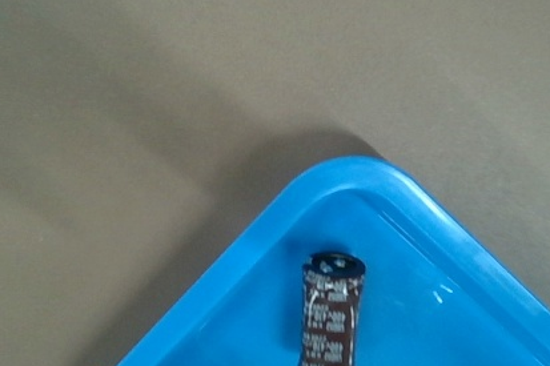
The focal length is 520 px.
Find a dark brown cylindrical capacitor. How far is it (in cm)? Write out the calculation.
Location: (334, 276)
Edges: (304, 319), (355, 322)
Span in pixels = sqrt((355 - 304)^2 + (322 - 319)^2) = 51 px
True span ≈ 2.4 cm
Distance = focal length * true span / span in pixels = 520 * 2.4 / 51 = 24.5 cm
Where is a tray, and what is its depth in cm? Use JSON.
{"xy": [450, 322], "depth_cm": 26.9}
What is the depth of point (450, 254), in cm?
22.2
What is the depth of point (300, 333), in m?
0.270
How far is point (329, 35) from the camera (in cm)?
22.3
